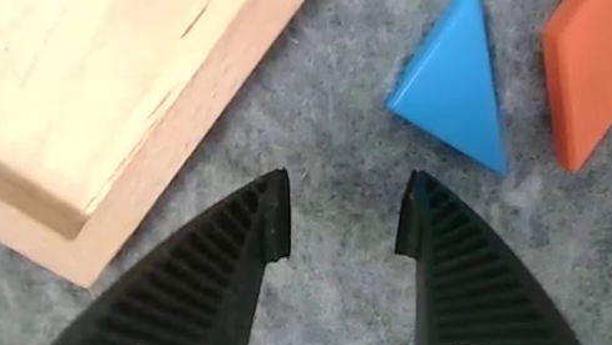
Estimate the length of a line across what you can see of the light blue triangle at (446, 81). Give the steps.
Real size ≈ 2.3 cm
Endpoints: (392, 89), (493, 75)
Size in pixels = √((493 − 392)² + (89 − 75)²) = 102 px
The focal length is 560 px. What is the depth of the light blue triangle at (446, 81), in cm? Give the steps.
Distance from the camera = focal length × real size / size in pixels = 560 × 2.3 / 102 = 12.6 cm
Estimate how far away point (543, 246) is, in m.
0.151
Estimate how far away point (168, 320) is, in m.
0.083
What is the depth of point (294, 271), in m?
0.146
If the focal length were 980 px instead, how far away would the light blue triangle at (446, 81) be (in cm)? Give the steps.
Distance from the camera = focal length × real size / size in pixels = 980 × 2.3 / 102 = 22.1 cm
